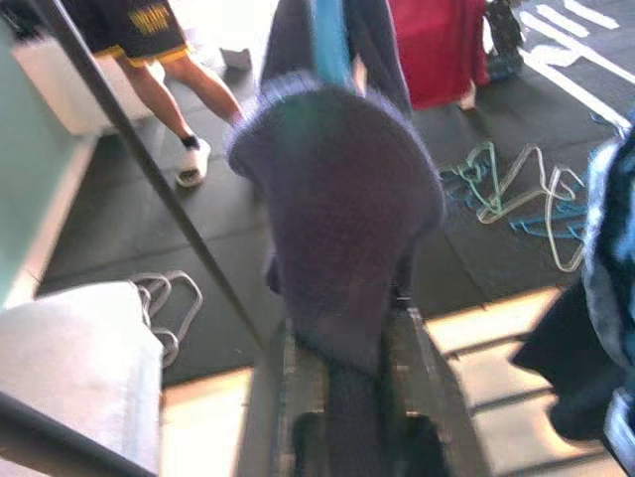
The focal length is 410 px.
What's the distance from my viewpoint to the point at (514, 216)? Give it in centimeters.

113.1 cm, roughly.

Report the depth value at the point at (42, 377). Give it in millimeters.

Around 608 mm.

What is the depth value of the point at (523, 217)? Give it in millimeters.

Roughly 1123 mm from the viewpoint.

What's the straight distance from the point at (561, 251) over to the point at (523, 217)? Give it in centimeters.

Estimated: 14.3 cm.

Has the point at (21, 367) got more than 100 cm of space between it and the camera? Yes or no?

no

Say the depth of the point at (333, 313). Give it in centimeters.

6.9 cm from the camera.

